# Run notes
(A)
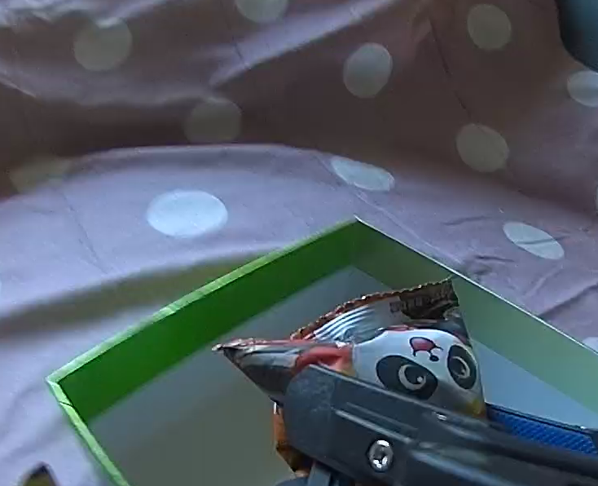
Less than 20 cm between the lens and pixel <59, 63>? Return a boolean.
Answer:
false
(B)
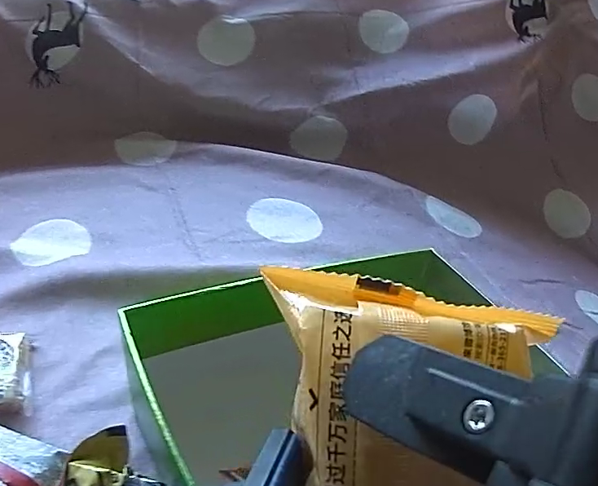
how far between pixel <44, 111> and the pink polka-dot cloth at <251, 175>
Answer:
25.1 cm
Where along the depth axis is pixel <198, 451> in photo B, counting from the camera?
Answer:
24.3 cm
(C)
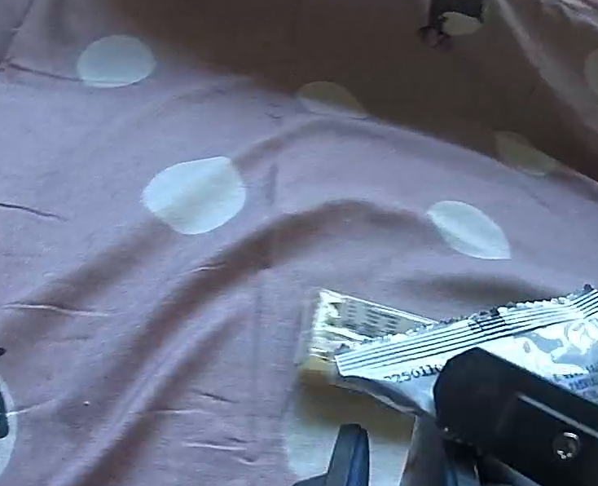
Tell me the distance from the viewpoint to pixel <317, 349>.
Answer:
23.0 cm
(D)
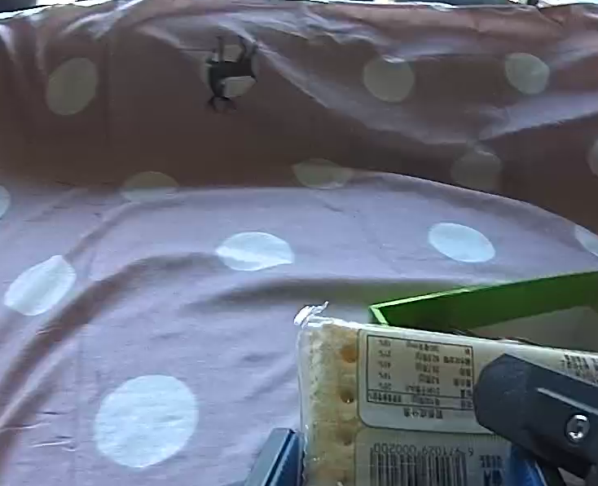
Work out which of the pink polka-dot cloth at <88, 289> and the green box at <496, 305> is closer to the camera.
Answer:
the green box
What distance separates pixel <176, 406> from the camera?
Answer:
29.8 cm
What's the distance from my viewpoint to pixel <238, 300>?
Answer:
38.6 cm
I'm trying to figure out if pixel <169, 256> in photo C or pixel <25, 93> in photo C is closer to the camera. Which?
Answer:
pixel <169, 256> in photo C
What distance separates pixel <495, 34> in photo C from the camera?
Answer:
45.4 cm
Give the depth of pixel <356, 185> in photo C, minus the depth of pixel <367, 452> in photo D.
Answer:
24.8 cm
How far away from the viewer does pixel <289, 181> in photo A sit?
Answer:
48.8 cm
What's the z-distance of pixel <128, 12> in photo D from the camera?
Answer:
56.2 cm
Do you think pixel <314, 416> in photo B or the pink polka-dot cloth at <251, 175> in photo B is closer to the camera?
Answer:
pixel <314, 416> in photo B
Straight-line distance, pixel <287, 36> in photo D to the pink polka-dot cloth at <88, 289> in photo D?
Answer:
39.7 cm
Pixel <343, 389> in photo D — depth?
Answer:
11.6 cm
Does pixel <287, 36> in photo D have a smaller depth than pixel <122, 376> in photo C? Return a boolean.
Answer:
false
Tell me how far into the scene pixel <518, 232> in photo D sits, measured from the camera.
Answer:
51.8 cm
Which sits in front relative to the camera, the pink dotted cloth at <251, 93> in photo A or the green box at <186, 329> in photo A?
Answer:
the green box
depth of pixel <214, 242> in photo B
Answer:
40.5 cm
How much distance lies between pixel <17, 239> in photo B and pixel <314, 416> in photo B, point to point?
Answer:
35.6 cm
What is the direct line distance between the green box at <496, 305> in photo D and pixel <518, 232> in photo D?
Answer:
23.7 cm
